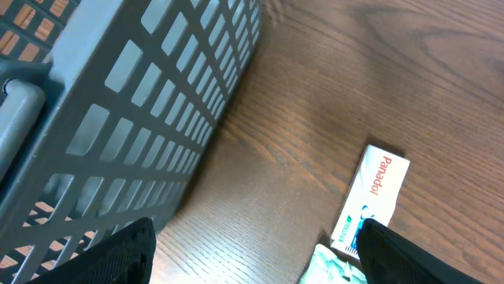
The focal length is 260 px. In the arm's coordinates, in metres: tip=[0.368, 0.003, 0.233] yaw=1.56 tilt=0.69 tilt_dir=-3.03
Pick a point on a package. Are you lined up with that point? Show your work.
Package: pixel (372, 197)
Going straight down, the gripper lands at: (271, 211)
Error right in the image: about 0.118 m
Error up in the image: about 0.018 m
Image right, in the arm's axes = (cos(yaw), sin(yaw)) = (cos(1.56), sin(1.56)) = (0.011, 1.000)
Image up, in the arm's axes = (-sin(yaw), cos(yaw)) = (-1.000, 0.011)
Move = error right * image right + error up * image up = 0.118 * (0.011, 1.000) + 0.018 * (-1.000, 0.011) = (-0.017, 0.118) m
Goal = tip + move = (0.368, 0.003) + (-0.017, 0.118) = (0.351, 0.121) m
Length of the move = sqrt((-0.017)^2 + 0.118^2) = 0.119 m
Lined up (within 0.02 m)? 0.119 >= 0.02, so no
